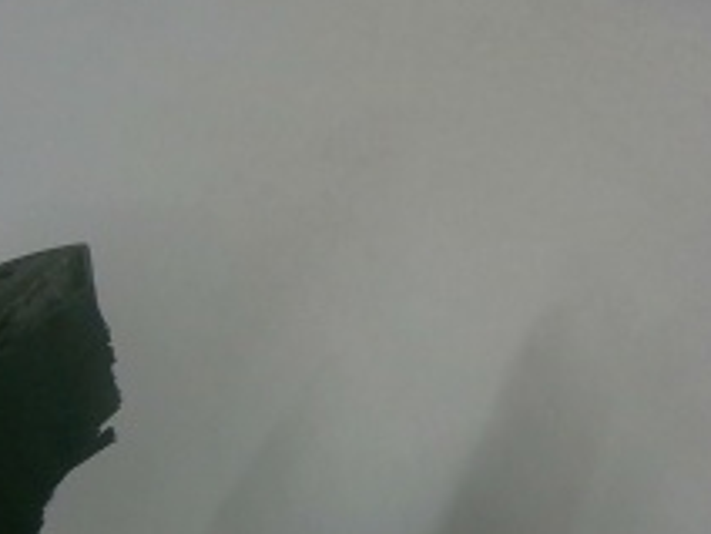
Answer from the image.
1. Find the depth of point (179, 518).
12.9 centimetres from the camera.
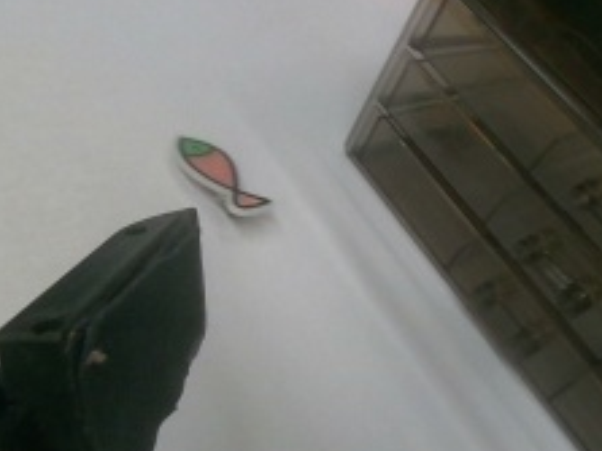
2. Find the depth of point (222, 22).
33.5 centimetres from the camera.
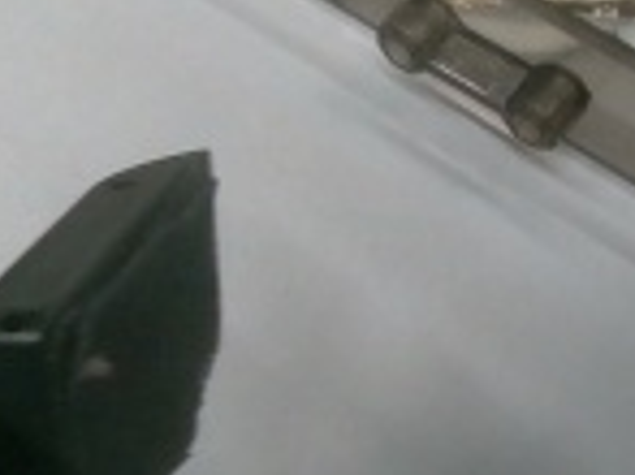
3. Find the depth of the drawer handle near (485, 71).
15.1 centimetres from the camera.
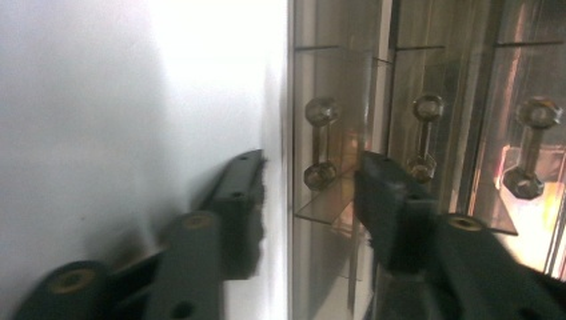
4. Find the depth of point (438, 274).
6.2 centimetres from the camera.
